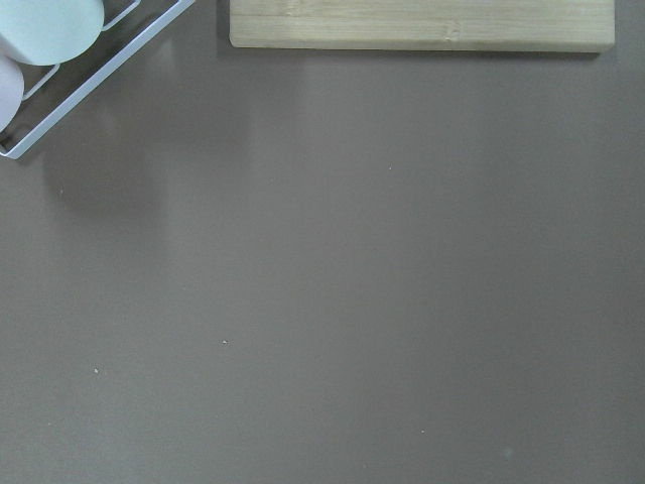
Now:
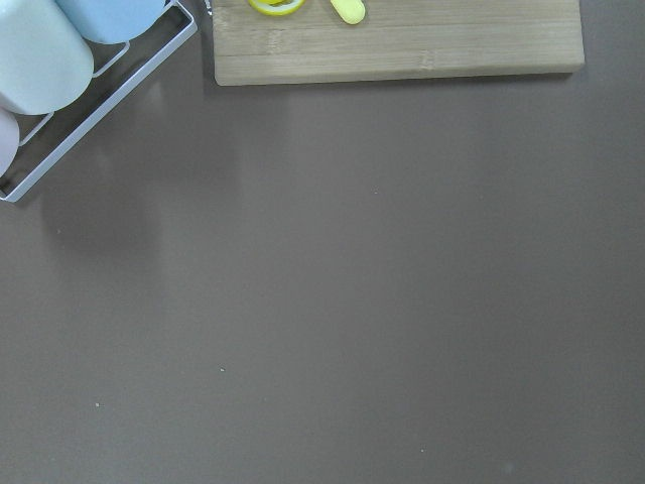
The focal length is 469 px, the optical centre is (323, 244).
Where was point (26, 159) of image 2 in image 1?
[29, 115]
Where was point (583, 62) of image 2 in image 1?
[612, 42]
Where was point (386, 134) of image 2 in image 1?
[404, 107]
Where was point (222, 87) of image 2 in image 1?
[236, 48]
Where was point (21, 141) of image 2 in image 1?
[25, 95]
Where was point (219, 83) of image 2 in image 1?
[233, 44]
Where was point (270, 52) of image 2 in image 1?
[289, 14]
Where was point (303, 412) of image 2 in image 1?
[305, 388]
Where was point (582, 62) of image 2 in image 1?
[611, 41]
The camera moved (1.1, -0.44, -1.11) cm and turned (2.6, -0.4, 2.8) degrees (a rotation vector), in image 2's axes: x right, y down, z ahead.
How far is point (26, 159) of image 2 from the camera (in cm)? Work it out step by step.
Match in image 1: (29, 115)
Lens distortion: small
Without the rotation = (29, 115) rotated by (-2.6, 0.4, -2.8) degrees = (31, 152)
Shift in y = 152 - 159 = -7 px, too small to triangulate
Depth by eye: about 39.7 cm
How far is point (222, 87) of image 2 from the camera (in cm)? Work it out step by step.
Match in image 1: (236, 48)
Lens distortion: small
Without the rotation = (236, 48) rotated by (-2.6, 0.4, -2.8) degrees = (232, 77)
Shift in x = 232 - 222 = 10 px
Pixels from centre = 232 - 323 = -91 px
Depth = (focal length * move right - pixels from centre * move ahead) / shift = (469 * 1.1 - (-91) * (-1.11)) / 10 = (515.9 - 101.01) / 10 = 414.89 / 10 = 41.5 cm
